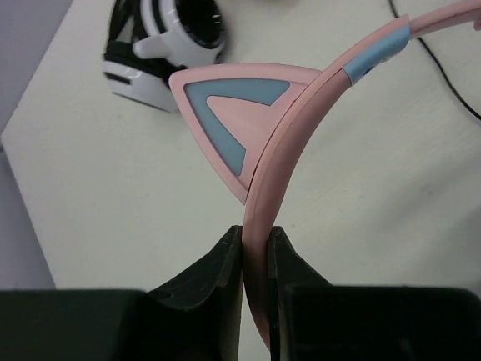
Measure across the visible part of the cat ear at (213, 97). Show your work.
Physical size: about 4.7 cm
Edges: (173, 74), (273, 132)
Size in pixels = sqrt((273 - 173)^2 + (132 - 74)^2) = 116 px
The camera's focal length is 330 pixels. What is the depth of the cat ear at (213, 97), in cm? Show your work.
Distance from the camera = focal length * physical size / size in pixels = 330 * 4.7 / 116 = 13.4 cm
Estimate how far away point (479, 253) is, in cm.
25.4
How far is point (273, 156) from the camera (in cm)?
12.1
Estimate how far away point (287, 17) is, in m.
0.34
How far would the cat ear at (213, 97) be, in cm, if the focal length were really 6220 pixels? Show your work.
Distance from the camera = focal length * physical size / size in pixels = 6220 * 4.7 / 116 = 252.0 cm
